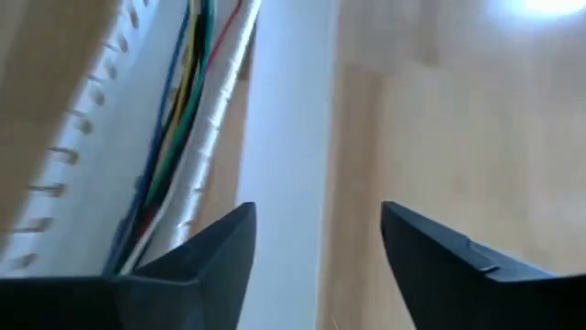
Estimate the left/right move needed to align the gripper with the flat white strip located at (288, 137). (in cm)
Left by 1.3 centimetres
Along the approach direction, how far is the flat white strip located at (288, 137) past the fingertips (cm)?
Approximately 8.3 centimetres
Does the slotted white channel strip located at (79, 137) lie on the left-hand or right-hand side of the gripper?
Left
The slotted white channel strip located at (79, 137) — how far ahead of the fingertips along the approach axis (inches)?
Approximately 1.7 inches
